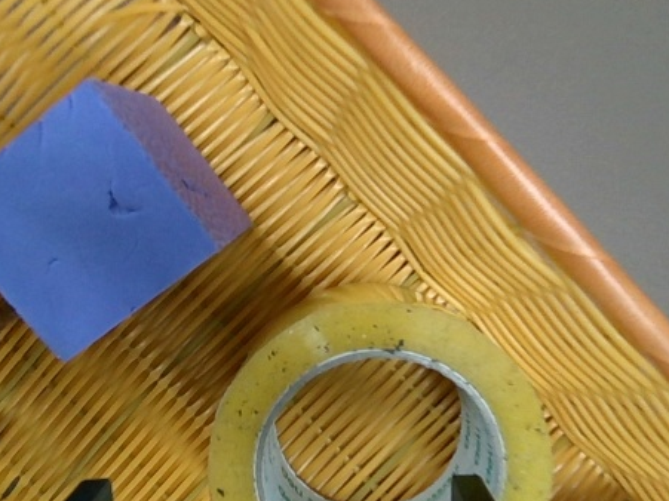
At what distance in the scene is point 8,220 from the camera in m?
0.160

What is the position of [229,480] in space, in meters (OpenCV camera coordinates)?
(-0.034, 0.075, 0.183)

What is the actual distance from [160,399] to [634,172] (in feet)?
0.693

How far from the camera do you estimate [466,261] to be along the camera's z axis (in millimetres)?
198

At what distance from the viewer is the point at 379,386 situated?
0.756 feet

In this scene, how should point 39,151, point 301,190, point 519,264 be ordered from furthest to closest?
point 301,190
point 519,264
point 39,151

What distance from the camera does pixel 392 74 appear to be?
0.539ft

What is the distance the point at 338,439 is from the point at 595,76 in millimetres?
179

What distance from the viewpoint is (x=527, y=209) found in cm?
16.4

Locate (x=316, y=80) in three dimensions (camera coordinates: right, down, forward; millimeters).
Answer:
(-6, -55, 188)

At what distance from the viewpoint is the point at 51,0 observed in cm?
19.5

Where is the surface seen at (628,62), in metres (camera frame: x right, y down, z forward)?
(0.117, -0.075, 0.233)

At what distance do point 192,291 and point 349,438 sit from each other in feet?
0.286

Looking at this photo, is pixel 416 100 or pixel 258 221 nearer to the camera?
pixel 416 100

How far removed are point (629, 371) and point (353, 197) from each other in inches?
4.39

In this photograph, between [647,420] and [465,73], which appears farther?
[465,73]

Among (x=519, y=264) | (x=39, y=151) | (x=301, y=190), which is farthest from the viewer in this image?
(x=301, y=190)

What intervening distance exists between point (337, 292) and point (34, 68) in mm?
136

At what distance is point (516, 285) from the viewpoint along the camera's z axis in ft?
0.619

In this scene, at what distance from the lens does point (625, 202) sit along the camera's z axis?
0.235 metres

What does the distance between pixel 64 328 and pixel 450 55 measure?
172 millimetres

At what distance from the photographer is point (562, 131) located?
0.233 metres

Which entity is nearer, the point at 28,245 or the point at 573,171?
the point at 28,245
